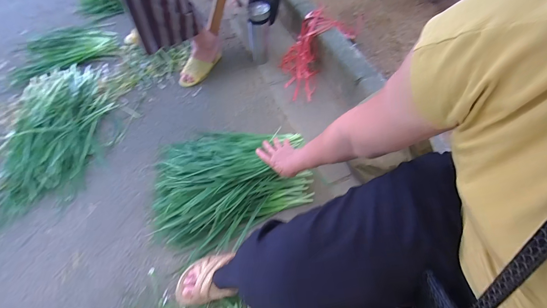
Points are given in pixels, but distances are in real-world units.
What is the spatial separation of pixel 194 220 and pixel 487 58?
69.5 cm

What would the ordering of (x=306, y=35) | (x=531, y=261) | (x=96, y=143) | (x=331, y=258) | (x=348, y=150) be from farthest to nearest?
1. (x=306, y=35)
2. (x=96, y=143)
3. (x=348, y=150)
4. (x=331, y=258)
5. (x=531, y=261)

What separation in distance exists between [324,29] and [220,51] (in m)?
0.461

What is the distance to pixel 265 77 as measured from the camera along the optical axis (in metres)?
1.062

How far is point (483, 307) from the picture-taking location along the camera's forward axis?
0.214m

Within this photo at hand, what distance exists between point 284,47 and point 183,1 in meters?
0.454

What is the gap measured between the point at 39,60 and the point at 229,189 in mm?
1138

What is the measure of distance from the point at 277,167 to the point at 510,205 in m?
0.505

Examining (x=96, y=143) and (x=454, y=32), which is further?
(x=96, y=143)

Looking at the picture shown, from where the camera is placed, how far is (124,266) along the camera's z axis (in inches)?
27.24

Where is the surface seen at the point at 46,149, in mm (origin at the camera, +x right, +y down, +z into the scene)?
(-757, -16, 828)

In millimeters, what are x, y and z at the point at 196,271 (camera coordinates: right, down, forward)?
(-201, 306, 646)

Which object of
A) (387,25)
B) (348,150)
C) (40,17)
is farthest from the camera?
(40,17)

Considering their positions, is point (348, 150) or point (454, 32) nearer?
point (454, 32)

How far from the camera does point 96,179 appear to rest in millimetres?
826

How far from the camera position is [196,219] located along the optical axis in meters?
0.701

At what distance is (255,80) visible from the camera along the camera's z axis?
1054 mm

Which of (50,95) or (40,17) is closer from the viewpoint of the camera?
(50,95)

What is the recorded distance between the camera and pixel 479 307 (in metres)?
0.218

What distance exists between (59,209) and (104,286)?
30.1cm

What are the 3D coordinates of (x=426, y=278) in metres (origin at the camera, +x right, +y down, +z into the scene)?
(0.183, 0.148, 0.295)

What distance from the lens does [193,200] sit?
2.306 feet

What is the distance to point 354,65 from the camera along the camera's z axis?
0.910m
